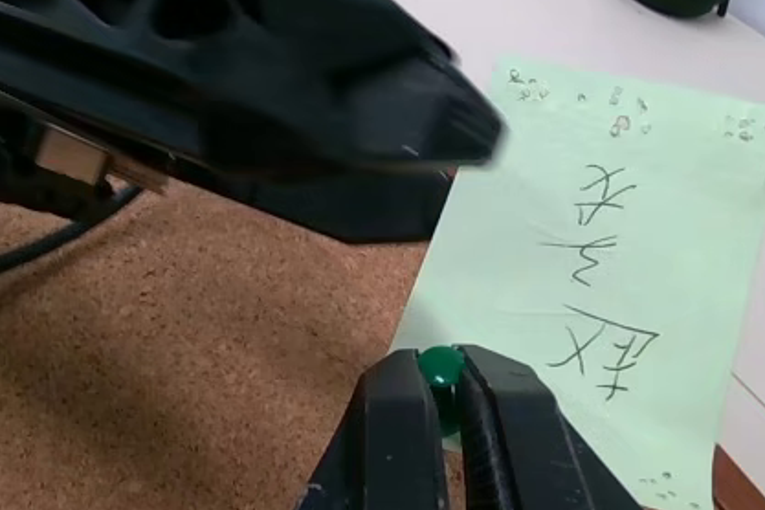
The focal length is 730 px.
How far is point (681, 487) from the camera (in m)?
0.122
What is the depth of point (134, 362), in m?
0.207
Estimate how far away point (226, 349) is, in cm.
21.8
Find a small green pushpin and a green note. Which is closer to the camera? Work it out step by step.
Small green pushpin: pixel (441, 362), depth ≈ 9.5 cm
Green note: pixel (591, 259), depth ≈ 13.1 cm
Compare the depths: 9.5 < 13.1
Closer to the camera: small green pushpin
